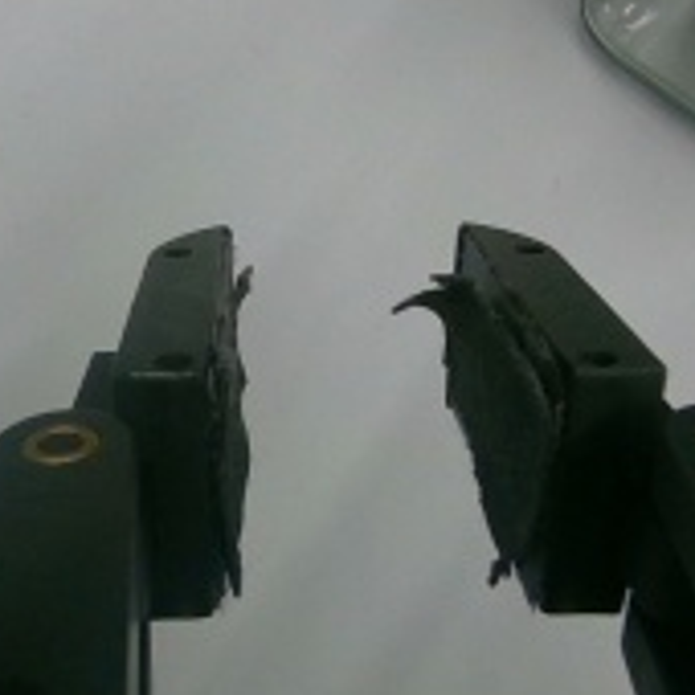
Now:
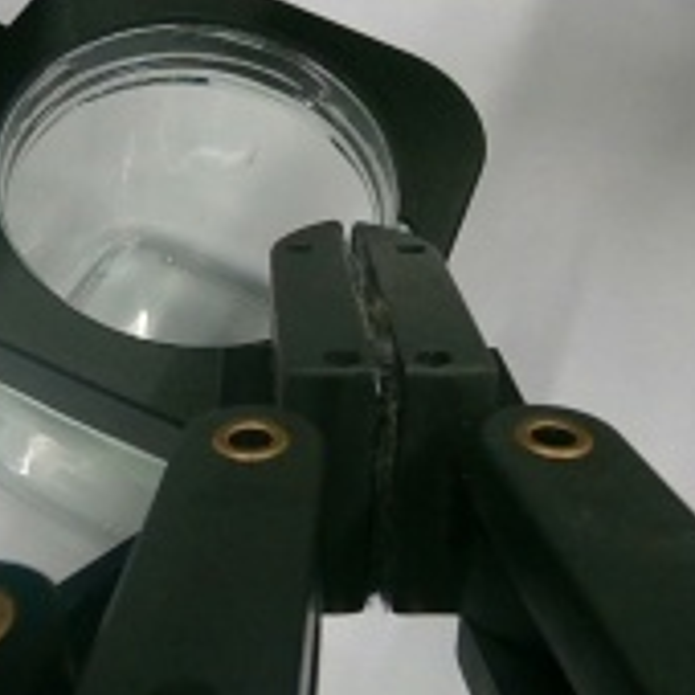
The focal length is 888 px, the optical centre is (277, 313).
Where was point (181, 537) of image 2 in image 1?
on the gripper
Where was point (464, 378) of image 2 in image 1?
on the gripper
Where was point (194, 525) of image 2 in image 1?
on the gripper
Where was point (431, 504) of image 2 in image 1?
on the gripper
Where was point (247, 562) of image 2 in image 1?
on the gripper
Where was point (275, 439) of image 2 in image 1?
on the gripper
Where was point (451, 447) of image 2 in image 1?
on the gripper
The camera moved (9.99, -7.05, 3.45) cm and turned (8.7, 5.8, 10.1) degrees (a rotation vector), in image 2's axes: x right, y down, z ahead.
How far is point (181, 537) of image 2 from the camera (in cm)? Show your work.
In image 1: it moves with the camera, so can't triangulate
Depth by eye ≈ 6.4 cm
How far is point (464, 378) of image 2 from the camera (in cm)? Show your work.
In image 1: it moves with the camera, so can't triangulate
Depth by eye ≈ 7.9 cm
